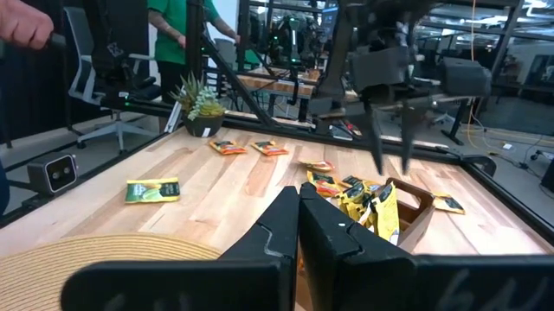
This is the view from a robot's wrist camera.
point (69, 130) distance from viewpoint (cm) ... 278.9
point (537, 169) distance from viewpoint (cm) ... 345.6
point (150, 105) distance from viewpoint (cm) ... 82.2
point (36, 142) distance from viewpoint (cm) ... 246.8
